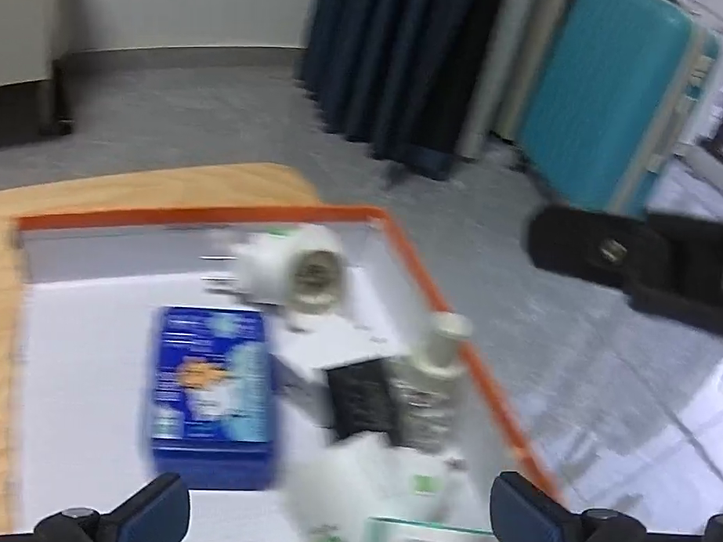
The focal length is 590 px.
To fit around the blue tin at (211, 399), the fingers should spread 0.06 m.
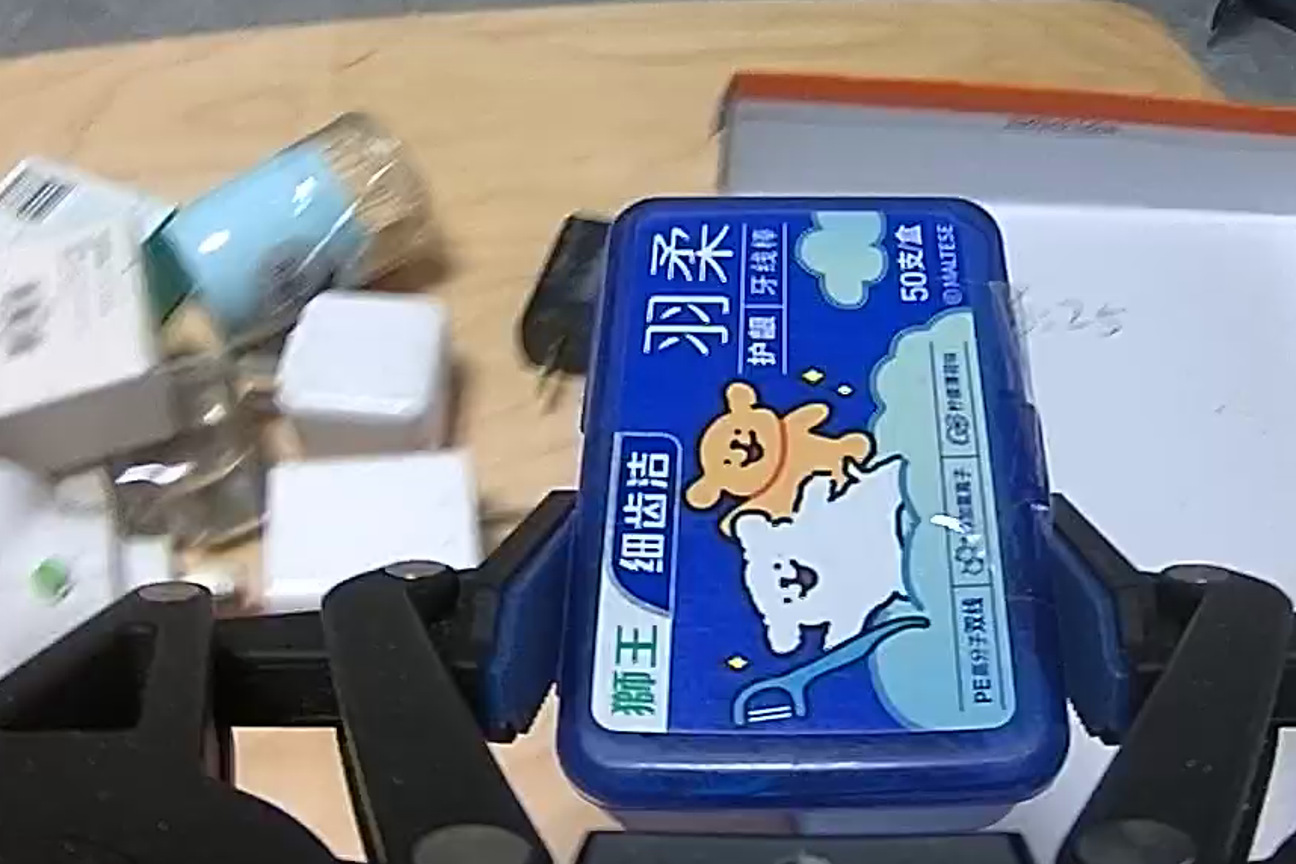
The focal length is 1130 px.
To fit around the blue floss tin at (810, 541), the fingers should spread 0.06 m.
